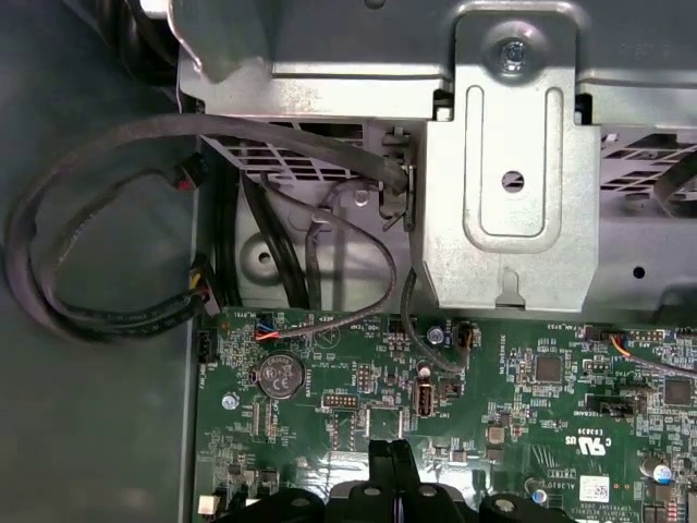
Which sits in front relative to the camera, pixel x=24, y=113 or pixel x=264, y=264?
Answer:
pixel x=24, y=113
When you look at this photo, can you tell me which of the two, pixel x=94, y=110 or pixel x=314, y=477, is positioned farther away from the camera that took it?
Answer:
pixel x=314, y=477
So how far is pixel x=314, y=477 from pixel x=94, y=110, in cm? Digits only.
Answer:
17.1
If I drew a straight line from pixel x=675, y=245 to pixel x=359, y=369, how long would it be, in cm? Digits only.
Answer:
16.5
